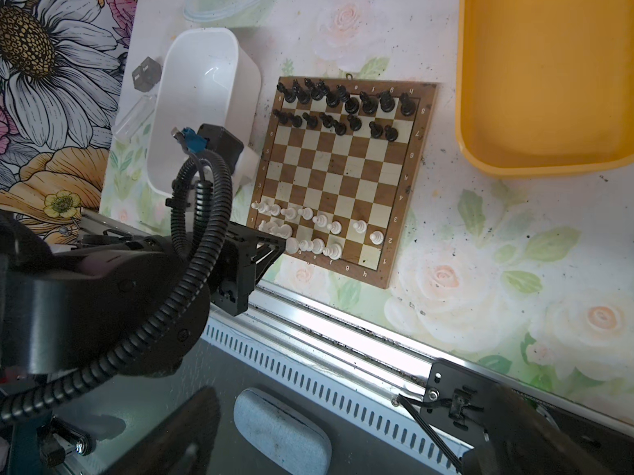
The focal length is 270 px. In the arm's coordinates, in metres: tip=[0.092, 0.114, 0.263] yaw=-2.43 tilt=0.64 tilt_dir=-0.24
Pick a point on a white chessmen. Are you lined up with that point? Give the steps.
White chessmen: pixel (331, 251)
Going straight down, the gripper lands at: (434, 295)
Gap right in the image ≈ -0.125 m
Gap up in the image ≈ 0.051 m
Image right, in the arm's axes = (cos(yaw), sin(yaw)) = (cos(-2.43), sin(-2.43)) = (-0.757, -0.653)
Image up, in the arm's axes = (-sin(yaw), cos(yaw)) = (0.653, -0.757)
Move = gap right · image right + gap up · image up = -0.125 · (-0.757, -0.653) + 0.051 · (0.653, -0.757) = (0.128, 0.043) m
Target = tip + move = (0.092, 0.114) + (0.128, 0.043) = (0.220, 0.157) m
Distance to move = √(0.128² + 0.043²) = 0.135 m
Lined up (within 0.02 m)? 0.135 ≥ 0.02, so no
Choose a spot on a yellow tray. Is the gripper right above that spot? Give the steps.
Yellow tray: pixel (571, 78)
Going straight down, the gripper lands at: (434, 295)
Gap right in the image ≈ 0.142 m
Gap up in the image ≈ 0.218 m
Image right, in the arm's axes = (cos(yaw), sin(yaw)) = (cos(-2.43), sin(-2.43)) = (-0.757, -0.653)
Image up, in the arm's axes = (-sin(yaw), cos(yaw)) = (0.653, -0.757)
Move = gap right · image right + gap up · image up = 0.142 · (-0.757, -0.653) + 0.218 · (0.653, -0.757) = (0.035, -0.258) m
Target = tip + move = (0.092, 0.114) + (0.035, -0.258) = (0.127, -0.144) m
Distance to move = √(0.035² + (-0.258)²) = 0.260 m
Lined up (within 0.02 m)? 0.260 ≥ 0.02, so no
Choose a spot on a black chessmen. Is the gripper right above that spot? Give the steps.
Black chessmen: pixel (370, 102)
Going straight down, the gripper lands at: (434, 295)
Gap right in the image ≈ -0.071 m
Gap up in the image ≈ 0.225 m
Image right, in the arm's axes = (cos(yaw), sin(yaw)) = (cos(-2.43), sin(-2.43)) = (-0.757, -0.653)
Image up, in the arm's axes = (-sin(yaw), cos(yaw)) = (0.653, -0.757)
Move = gap right · image right + gap up · image up = -0.071 · (-0.757, -0.653) + 0.225 · (0.653, -0.757) = (0.201, -0.124) m
Target = tip + move = (0.092, 0.114) + (0.201, -0.124) = (0.293, -0.010) m
Distance to move = √(0.201² + (-0.124)²) = 0.236 m
Lined up (within 0.02 m)? 0.236 ≥ 0.02, so no
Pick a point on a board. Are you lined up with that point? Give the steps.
Board: pixel (348, 175)
Going straight down, the gripper lands at: (434, 295)
Gap right in the image ≈ -0.107 m
Gap up in the image ≈ 0.145 m
Image right, in the arm's axes = (cos(yaw), sin(yaw)) = (cos(-2.43), sin(-2.43)) = (-0.757, -0.653)
Image up, in the arm's axes = (-sin(yaw), cos(yaw)) = (0.653, -0.757)
Move = gap right · image right + gap up · image up = -0.107 · (-0.757, -0.653) + 0.145 · (0.653, -0.757) = (0.176, -0.040) m
Target = tip + move = (0.092, 0.114) + (0.176, -0.040) = (0.268, 0.074) m
Distance to move = √(0.176² + (-0.040)²) = 0.180 m
Lined up (within 0.02 m)? 0.180 ≥ 0.02, so no
